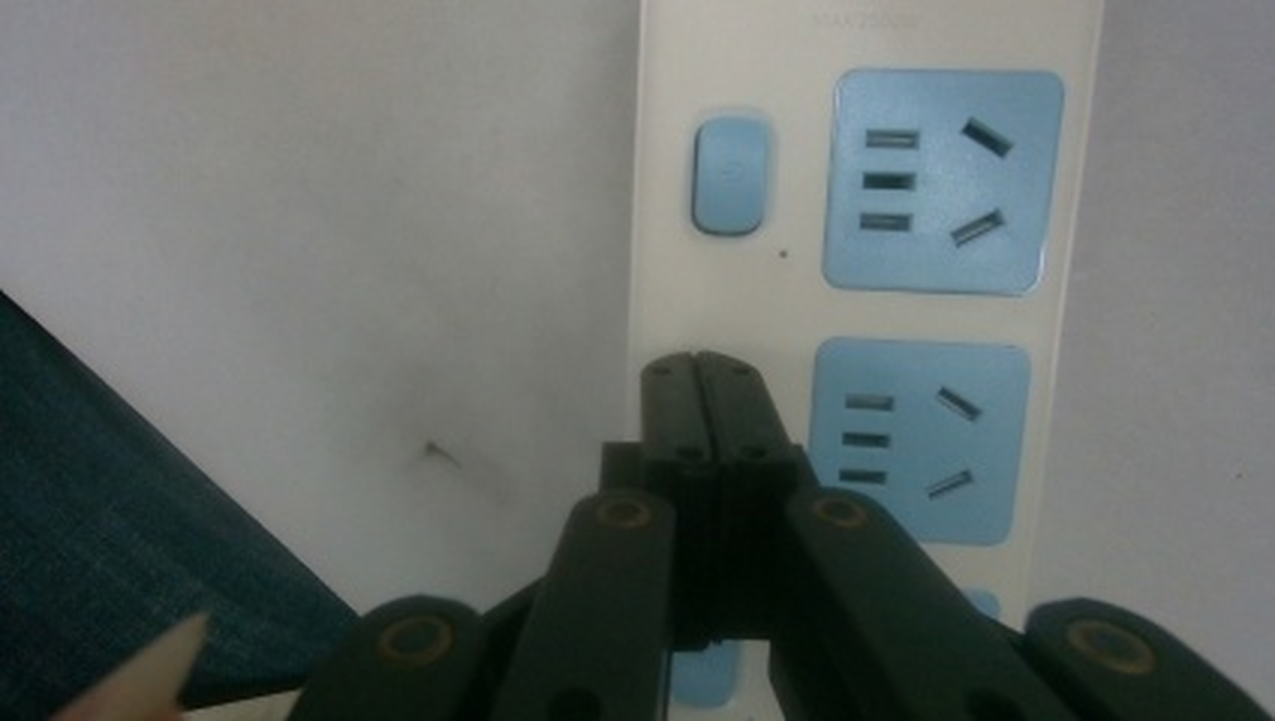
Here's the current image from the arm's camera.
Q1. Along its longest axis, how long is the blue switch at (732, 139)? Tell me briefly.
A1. around 1.8 centimetres

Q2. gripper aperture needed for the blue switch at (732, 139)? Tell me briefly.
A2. Around 1.1 centimetres, I'd say.

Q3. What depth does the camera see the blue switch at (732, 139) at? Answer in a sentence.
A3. It's 10.4 centimetres away.

